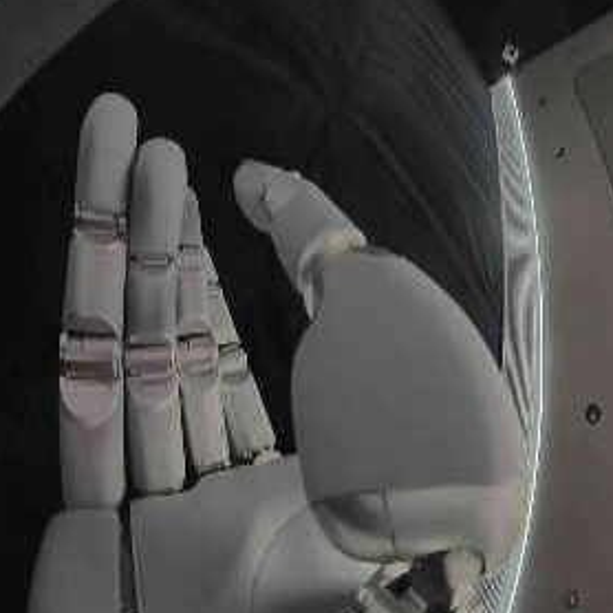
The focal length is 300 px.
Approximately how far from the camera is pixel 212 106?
0.594m

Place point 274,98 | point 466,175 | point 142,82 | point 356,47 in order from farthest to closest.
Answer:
1. point 466,175
2. point 356,47
3. point 274,98
4. point 142,82

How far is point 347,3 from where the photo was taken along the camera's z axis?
0.976 m

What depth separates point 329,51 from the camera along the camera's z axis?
2.798 ft

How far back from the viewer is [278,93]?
0.706 metres

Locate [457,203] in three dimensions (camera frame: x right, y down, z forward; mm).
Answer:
(651, -342, 1155)

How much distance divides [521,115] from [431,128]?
1.315m

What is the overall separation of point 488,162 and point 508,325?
0.814 m

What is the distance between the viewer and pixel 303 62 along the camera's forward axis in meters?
0.776

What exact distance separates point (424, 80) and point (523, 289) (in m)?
0.970

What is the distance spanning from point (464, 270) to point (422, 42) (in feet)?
3.448

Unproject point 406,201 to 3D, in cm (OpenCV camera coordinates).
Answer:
(33.7, -27.5, 93.6)

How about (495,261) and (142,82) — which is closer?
(142,82)

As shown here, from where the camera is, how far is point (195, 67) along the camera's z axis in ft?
1.892

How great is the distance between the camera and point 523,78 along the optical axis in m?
1.753

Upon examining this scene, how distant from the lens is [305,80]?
0.767 meters

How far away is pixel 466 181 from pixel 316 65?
86.6 centimetres

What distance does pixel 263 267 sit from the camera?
24.10 inches

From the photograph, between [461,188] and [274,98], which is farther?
[461,188]

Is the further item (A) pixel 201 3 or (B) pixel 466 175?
(B) pixel 466 175

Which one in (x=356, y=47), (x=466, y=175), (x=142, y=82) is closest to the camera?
(x=142, y=82)

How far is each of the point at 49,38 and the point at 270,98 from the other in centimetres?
61.9

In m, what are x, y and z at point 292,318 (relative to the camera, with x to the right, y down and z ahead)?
(-0.030, 0.020, 0.632)
